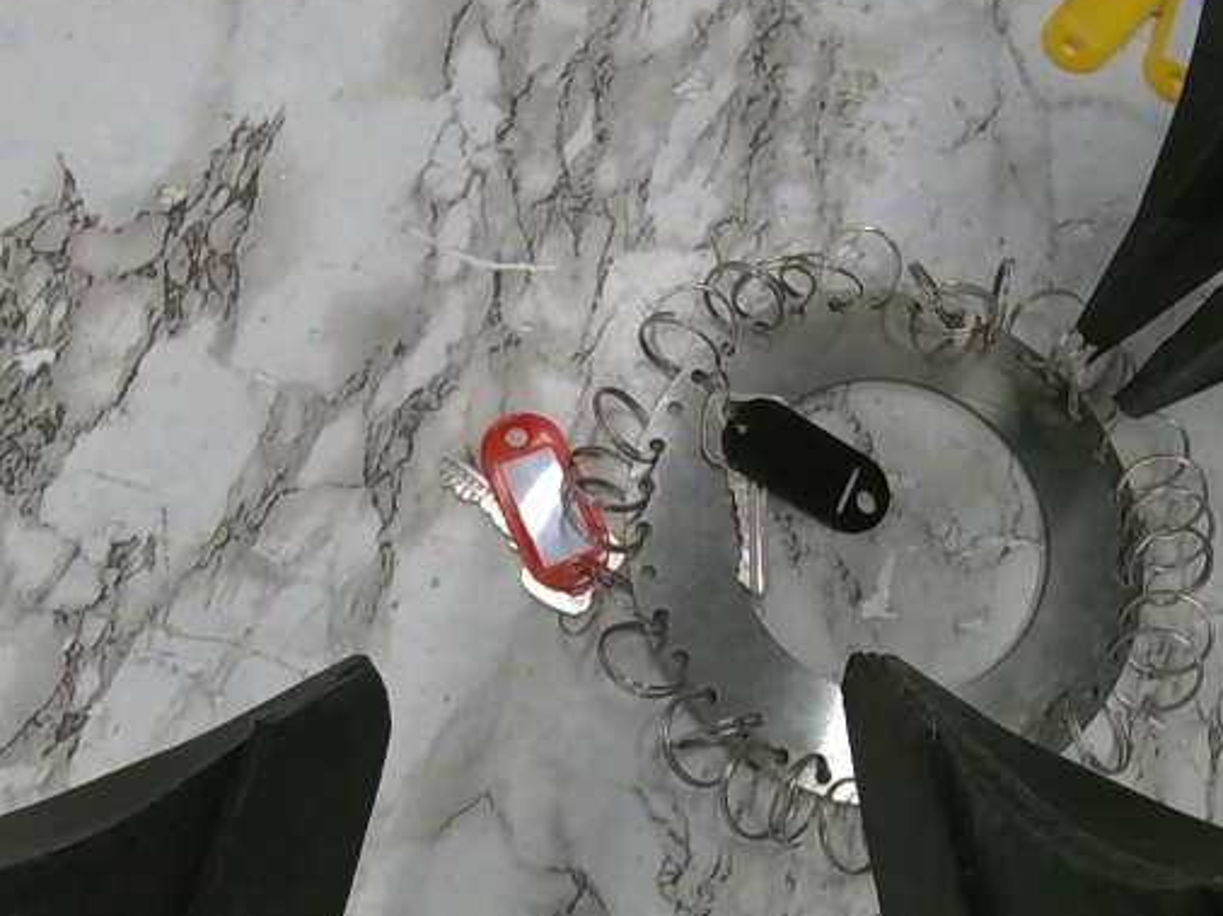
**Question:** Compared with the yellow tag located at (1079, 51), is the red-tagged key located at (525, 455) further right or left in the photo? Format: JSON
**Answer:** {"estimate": "left"}

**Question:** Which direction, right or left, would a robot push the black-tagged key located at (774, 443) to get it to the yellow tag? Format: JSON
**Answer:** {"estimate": "right"}

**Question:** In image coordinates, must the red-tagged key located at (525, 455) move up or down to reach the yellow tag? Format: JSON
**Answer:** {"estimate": "up"}

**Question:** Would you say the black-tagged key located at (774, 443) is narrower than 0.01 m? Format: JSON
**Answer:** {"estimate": false}

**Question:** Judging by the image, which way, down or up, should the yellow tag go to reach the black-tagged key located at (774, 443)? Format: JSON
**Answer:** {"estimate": "down"}

